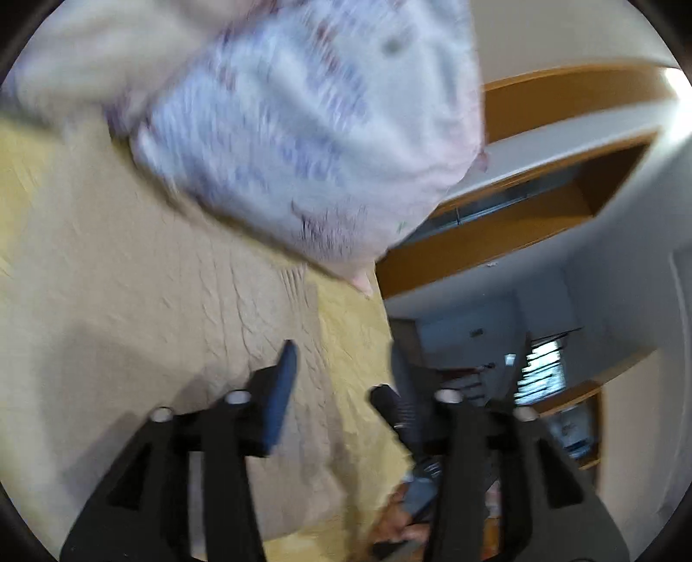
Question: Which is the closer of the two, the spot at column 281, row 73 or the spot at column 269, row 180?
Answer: spot at column 281, row 73

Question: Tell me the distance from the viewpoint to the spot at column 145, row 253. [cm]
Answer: 15.2

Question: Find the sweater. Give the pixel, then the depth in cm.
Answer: column 143, row 311, 14.0cm

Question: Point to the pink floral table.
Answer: can't see any pink floral table

